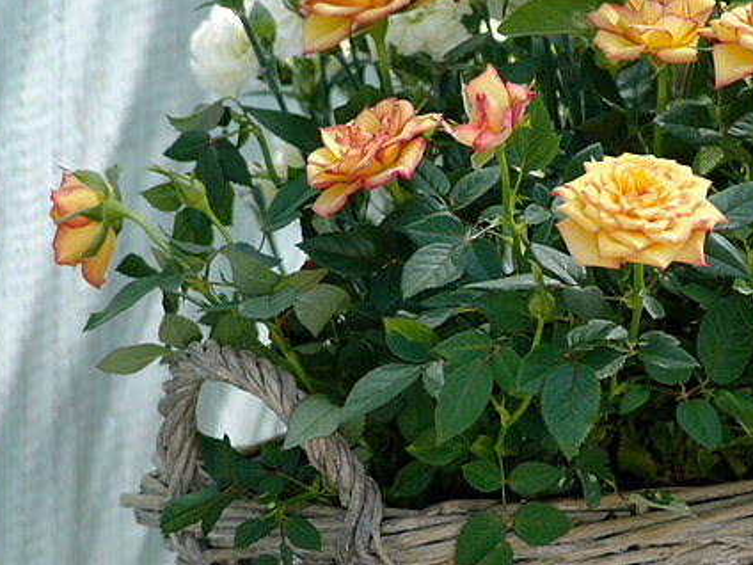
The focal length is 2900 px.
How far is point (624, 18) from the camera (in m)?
0.862
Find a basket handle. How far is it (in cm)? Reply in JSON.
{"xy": [283, 404], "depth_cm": 85.4}
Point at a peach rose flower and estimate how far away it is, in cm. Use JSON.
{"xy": [636, 214], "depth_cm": 81.2}
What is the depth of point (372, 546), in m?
0.855
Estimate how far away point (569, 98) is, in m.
0.906
